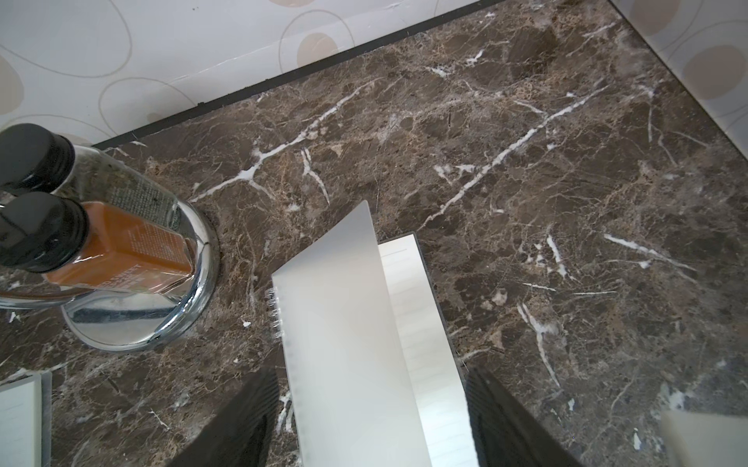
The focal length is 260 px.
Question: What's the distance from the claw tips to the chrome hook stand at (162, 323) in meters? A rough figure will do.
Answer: 0.24

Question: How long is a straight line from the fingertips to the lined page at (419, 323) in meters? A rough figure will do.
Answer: 0.16

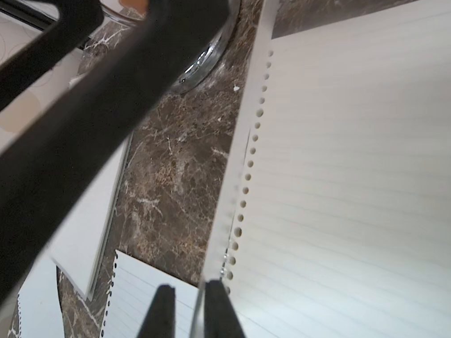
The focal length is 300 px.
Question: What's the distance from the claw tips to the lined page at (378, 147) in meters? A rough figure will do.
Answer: 0.14

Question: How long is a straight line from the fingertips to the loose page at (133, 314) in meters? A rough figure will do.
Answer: 0.25

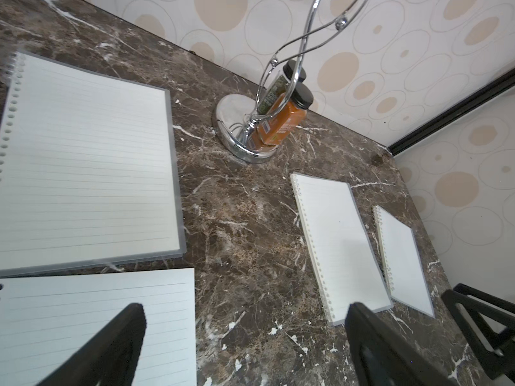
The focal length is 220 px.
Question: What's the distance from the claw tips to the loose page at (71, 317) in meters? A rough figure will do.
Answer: 0.20

